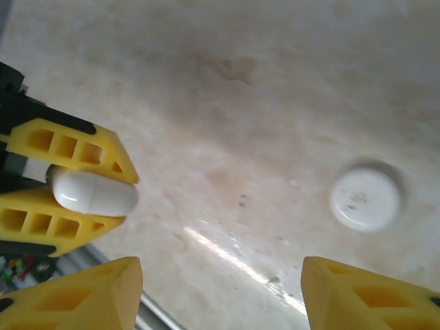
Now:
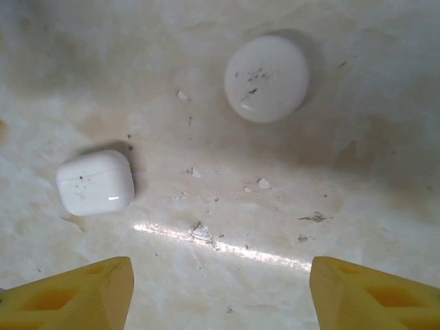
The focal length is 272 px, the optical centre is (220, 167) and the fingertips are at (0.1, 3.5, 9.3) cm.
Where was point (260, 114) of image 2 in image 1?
[353, 223]
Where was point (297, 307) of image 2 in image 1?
out of view
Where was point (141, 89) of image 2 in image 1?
[263, 167]
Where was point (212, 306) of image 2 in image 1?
out of view
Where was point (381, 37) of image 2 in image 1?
out of view
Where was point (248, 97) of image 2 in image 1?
[348, 210]
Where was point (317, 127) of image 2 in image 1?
[394, 246]
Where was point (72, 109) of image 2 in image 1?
[207, 161]
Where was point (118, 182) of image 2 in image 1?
[224, 225]
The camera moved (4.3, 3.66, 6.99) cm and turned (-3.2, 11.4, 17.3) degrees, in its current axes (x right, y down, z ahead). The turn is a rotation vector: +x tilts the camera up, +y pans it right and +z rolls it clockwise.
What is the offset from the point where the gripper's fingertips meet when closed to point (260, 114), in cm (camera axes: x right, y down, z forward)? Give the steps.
Match in image 1: (353, 223)
Lens distortion: small
Corrected for the turn = (353, 223) rotated by (3.2, -11.4, -17.3) degrees = (299, 173)
Shift in y = 173 − 114 = 59 px
Pixels from centre = 173 − 167 = 6 px
Depth = (focal length × move down − pixels from centre × move ahead) ÷ shift = (272 × 3.66 − 6 × 6.99) ÷ 59 = (995.52 − 41.94) ÷ 59 = 953.58 ÷ 59 = 16.2 cm
Right of the camera = (x − centre x) × depth ÷ focal length = (260 − 220) × 16.2 ÷ 272 = 2.4 cm
Down from the camera = (y − centre y) × depth ÷ focal length = (114 − 167) × 16.2 ÷ 272 = -3.2 cm
Offset = (right, down, depth) − fingertips = (2.4, -3.2, 16.2) − (0.1, 3.5, 9.3) = (2.3, -6.7, 6.9) cm
If I closed now, would that point be between the fingertips? no
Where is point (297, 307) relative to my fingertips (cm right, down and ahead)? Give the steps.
Match in image 1: out of view, so can't triangulate
Depth by eye ≈ 18.2 cm
Right of the camera = (x − centre x) × depth ÷ focal length = (297 − 220) × 18.2 ÷ 272 = 5.2 cm
Down from the camera = (y − centre y) × depth ÷ focal length = (307 − 167) × 18.2 ÷ 272 = 9.4 cm
Offset = (right, down, depth) − fingertips = (5.2, 9.4, 18.2) − (0.1, 3.5, 9.3) = (5.1, 5.9, 8.9) cm
If I closed now, would that point be between the fingertips? no
